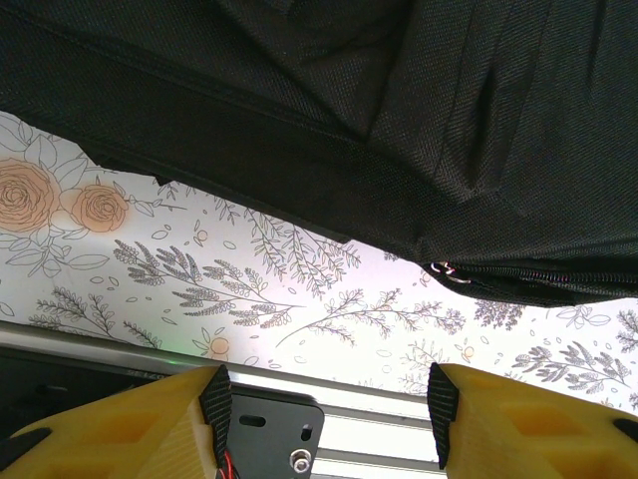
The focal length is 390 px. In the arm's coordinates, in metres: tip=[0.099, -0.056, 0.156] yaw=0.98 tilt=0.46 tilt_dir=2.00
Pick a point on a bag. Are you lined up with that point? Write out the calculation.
Bag: pixel (457, 135)
Spot straight below the gripper: (266, 283)
Gap right in the picture ≈ 0.051 m
Gap up in the picture ≈ 0.066 m
Picture right, in the arm's axes = (cos(yaw), sin(yaw)) = (cos(0.98), sin(0.98)) = (0.557, 0.830)
Picture up, in the arm's axes = (-sin(yaw), cos(yaw)) = (-0.830, 0.557)
Move = gap right × picture right + gap up × picture up = 0.051 × (0.557, 0.830) + 0.066 × (-0.830, 0.557) = (-0.026, 0.079) m
Goal = tip + move = (0.099, -0.056) + (-0.026, 0.079) = (0.073, 0.023) m
Distance to move = √((-0.026)² + 0.079²) = 0.083 m
Lined up (within 0.02 m)? 0.083 ≥ 0.02, so no
